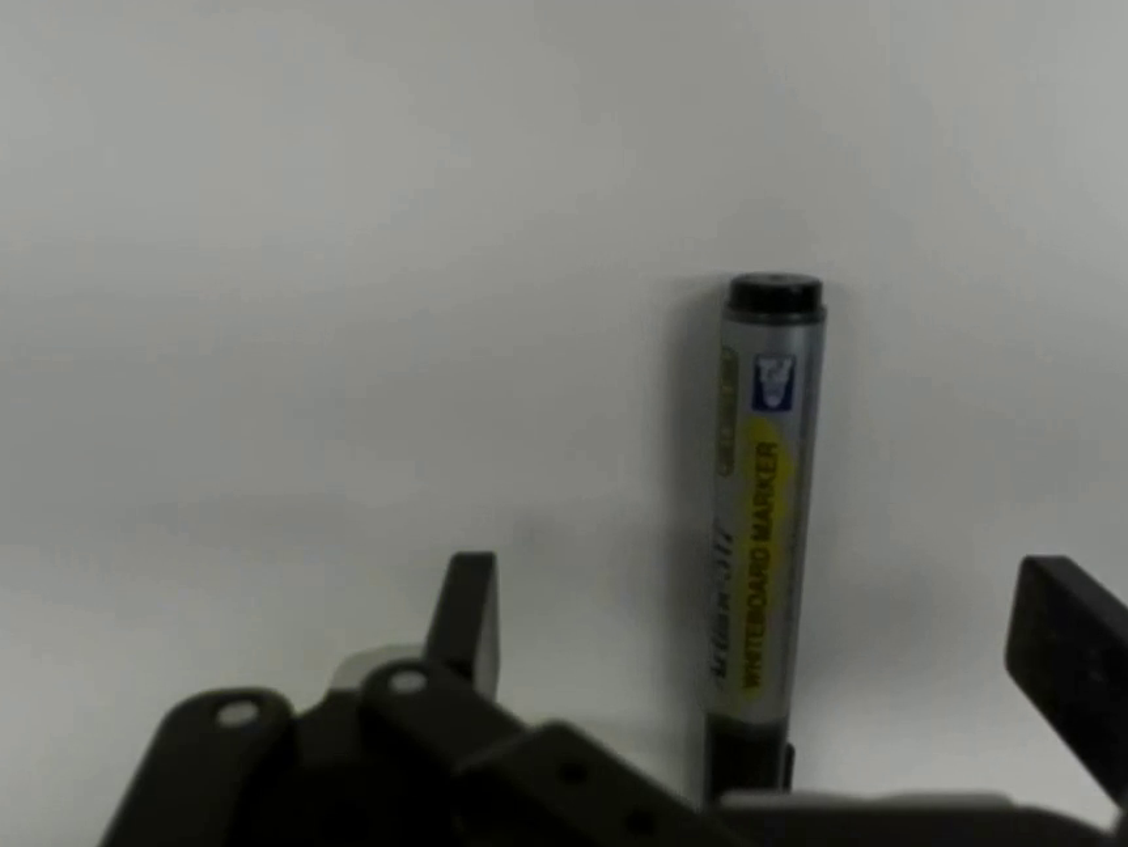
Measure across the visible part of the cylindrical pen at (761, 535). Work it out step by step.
Real span ≈ 1.8 cm
Edge pixels: (711, 533), (805, 538)
Apparent span = √((805 − 711)² + (538 − 533)²) = 94 px
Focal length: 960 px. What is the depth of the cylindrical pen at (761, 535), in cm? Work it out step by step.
Distance from the camera = focal length × real span / apparent span = 960 × 1.8 / 94 = 18.4 cm
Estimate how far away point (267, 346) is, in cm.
18.7
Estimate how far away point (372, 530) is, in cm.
20.0
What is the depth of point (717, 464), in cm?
18.6
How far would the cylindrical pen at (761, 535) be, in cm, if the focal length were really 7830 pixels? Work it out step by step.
Distance from the camera = focal length × real span / apparent span = 7830 × 1.8 / 94 = 149.9 cm
